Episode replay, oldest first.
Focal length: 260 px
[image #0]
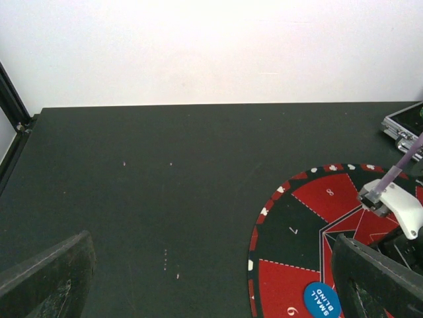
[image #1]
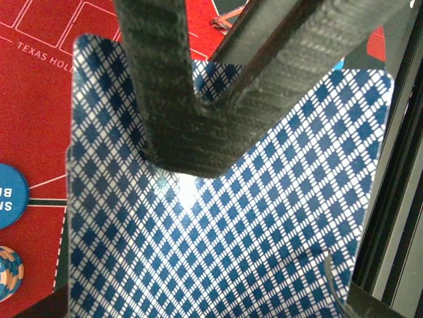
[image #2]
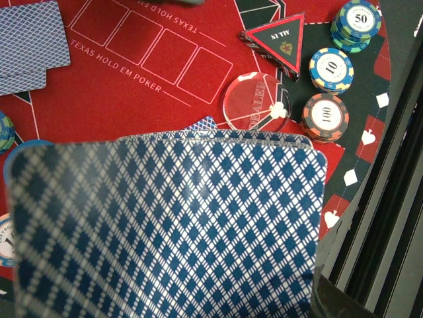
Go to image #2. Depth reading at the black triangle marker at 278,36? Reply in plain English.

Its depth is about 9.3 in.

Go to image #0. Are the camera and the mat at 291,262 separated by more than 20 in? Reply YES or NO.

NO.

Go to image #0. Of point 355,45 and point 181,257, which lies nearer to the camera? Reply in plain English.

Point 181,257, it seems.

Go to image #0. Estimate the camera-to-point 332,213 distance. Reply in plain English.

It's about 17.2 in away.

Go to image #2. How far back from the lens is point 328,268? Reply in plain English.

8.7 in or so.

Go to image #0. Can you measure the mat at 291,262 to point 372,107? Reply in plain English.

I'd say 20.2 in.

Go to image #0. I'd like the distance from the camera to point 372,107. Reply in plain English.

26.4 in, roughly.

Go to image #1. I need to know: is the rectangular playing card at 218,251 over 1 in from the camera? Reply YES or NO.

YES.

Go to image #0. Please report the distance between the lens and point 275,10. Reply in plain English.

It's 19.3 in away.

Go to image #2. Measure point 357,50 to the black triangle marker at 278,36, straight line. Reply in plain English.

My estimate is 3.2 in.

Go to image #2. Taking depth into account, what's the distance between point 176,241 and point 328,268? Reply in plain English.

About 8.3 in, straight-line.

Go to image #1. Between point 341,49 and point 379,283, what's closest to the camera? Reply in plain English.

Point 341,49 sits closer.

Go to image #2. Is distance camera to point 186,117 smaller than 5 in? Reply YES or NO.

NO.

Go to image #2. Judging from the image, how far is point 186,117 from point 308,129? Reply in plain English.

4.2 in or so.

